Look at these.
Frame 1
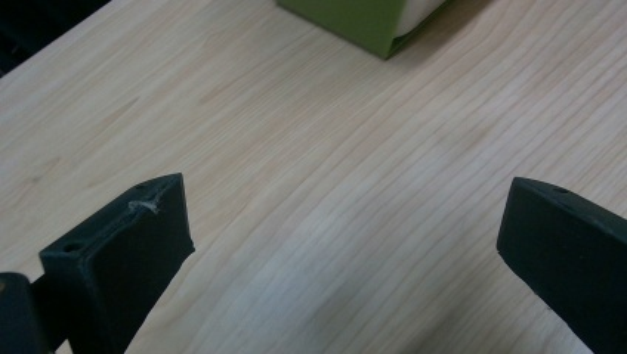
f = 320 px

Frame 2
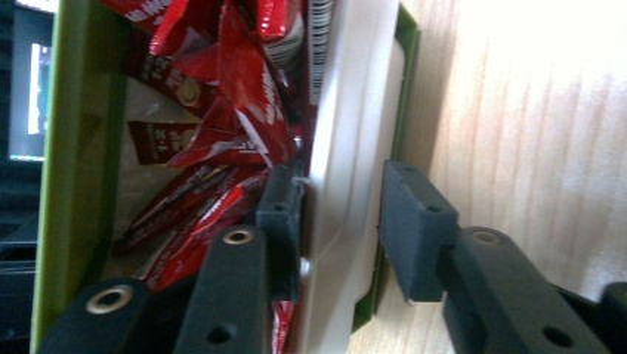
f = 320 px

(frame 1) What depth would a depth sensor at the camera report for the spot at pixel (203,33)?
~26.0 cm.
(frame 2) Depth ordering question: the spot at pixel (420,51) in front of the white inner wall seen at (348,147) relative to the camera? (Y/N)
N.
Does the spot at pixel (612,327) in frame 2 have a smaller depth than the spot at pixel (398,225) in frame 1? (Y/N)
Y.
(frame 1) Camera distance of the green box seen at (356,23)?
~17.7 cm.
